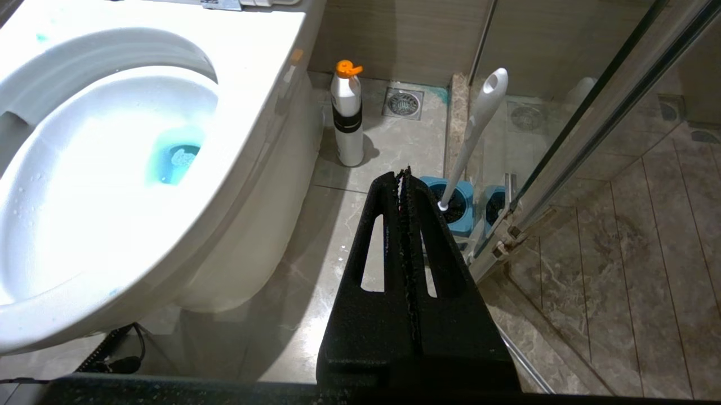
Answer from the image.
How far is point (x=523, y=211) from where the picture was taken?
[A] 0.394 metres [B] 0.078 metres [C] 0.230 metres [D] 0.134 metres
A
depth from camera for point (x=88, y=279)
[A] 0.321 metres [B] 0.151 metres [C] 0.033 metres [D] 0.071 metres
A
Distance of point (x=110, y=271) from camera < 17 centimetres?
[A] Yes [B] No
B
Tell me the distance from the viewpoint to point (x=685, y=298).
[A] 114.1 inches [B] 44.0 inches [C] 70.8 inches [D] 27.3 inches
D
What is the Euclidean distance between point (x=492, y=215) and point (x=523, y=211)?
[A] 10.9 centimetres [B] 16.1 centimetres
A
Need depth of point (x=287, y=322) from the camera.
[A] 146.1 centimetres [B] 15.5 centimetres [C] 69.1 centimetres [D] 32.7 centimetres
C
